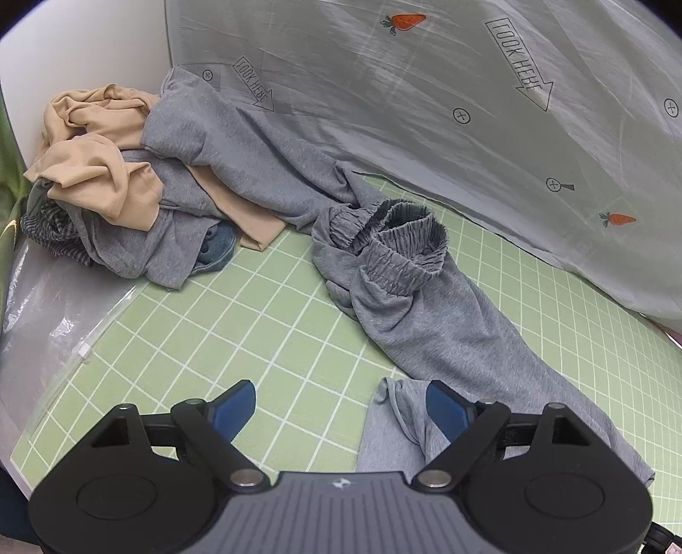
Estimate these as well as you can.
Compute the depth of the grey carrot-print sheet at 426,106 in camera coordinates.
=> 42.5 centimeters.
Please tell me whether point 595,195 or the green grid mat at 238,324 is farther from the camera.
=> Point 595,195.
Work out how far the green grid mat at 238,324 is from the grey carrot-print sheet at 426,106.
=> 42.2 centimeters.
How much distance separates the camera from point 323,364?
=> 33.7 centimeters.
